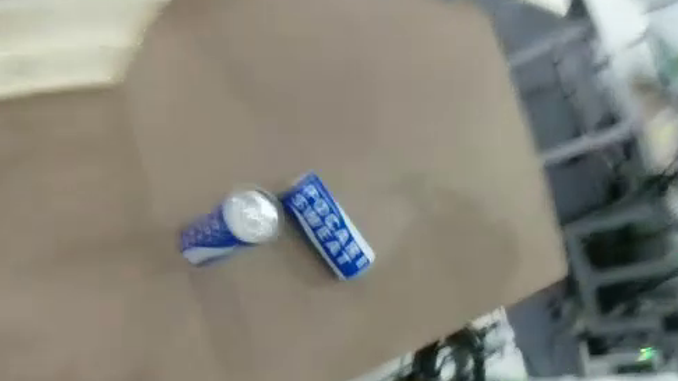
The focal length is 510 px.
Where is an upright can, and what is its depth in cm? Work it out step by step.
Pixel: (232, 222)
Edges: (221, 203), (237, 248)
Size in the image = √((237 − 221)² + (248 − 203)²) = 48 px
True size ≈ 4.1 cm
Depth = focal length × true size / size in the image = 510 × 4.1 / 48 = 43.6 cm
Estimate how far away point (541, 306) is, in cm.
258.2
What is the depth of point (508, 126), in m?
0.916
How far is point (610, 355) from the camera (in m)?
2.601
